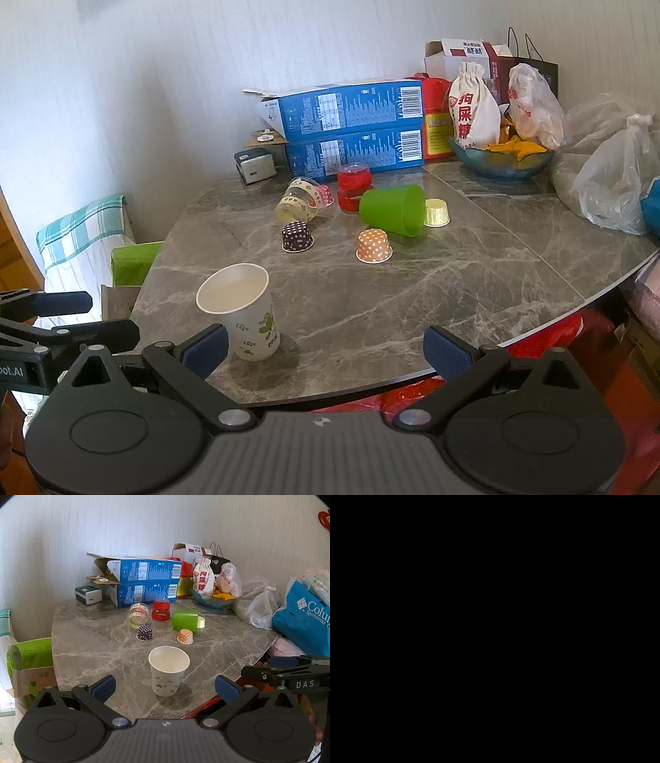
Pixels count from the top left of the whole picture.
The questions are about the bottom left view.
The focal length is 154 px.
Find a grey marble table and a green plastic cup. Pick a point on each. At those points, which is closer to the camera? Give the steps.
Grey marble table: pixel (93, 639), depth ~ 41.8 cm
Green plastic cup: pixel (185, 620), depth ~ 47.7 cm
Comparison: 41.8 < 47.7
Answer: grey marble table
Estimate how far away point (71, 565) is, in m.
0.59
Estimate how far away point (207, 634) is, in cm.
51.3
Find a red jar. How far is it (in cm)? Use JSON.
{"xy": [161, 610], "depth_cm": 52.8}
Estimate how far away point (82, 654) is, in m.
0.36
